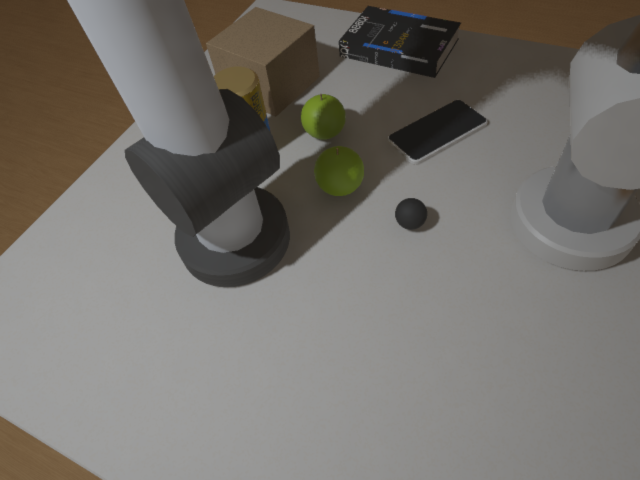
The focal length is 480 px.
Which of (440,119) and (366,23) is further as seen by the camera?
(366,23)

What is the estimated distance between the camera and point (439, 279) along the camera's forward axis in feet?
1.836

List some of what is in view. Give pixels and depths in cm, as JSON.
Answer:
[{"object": "phone", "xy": [436, 131], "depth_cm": 69.4}, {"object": "box", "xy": [270, 54], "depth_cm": 69.7}]

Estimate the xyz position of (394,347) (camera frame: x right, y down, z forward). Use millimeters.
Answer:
(80, 116, 516)

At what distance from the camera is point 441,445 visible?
0.454 m

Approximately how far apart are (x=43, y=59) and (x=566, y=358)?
2.427 metres

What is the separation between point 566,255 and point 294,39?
1.578 ft

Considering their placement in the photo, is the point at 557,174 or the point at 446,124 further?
the point at 446,124

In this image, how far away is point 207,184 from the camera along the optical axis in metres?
0.454

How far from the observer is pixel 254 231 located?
568 millimetres

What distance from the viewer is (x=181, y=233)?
590 mm

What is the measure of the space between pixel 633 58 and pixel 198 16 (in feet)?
7.312

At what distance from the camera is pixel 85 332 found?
22.08 inches

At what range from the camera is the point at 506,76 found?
766 mm

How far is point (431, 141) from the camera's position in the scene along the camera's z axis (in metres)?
0.683

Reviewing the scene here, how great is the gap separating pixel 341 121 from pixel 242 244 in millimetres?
245

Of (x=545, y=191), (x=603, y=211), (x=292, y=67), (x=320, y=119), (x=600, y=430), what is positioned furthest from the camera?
(x=292, y=67)

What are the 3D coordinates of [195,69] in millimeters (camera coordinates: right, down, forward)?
(-106, -145, 406)
